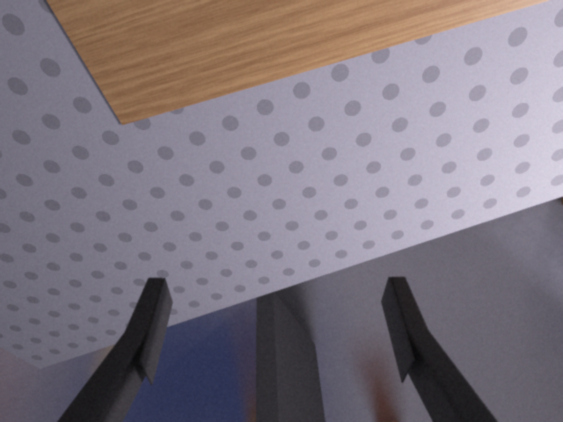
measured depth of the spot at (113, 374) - 10.8 centimeters.
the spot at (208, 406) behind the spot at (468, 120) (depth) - 193.3 centimeters.
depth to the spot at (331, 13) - 41.8 centimeters.
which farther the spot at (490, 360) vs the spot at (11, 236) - The spot at (490, 360).
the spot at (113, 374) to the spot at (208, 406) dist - 268.2 centimeters.
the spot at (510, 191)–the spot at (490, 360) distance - 207.7 centimeters.
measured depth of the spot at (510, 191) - 60.0 centimeters.
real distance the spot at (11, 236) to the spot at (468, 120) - 72.4 centimeters.
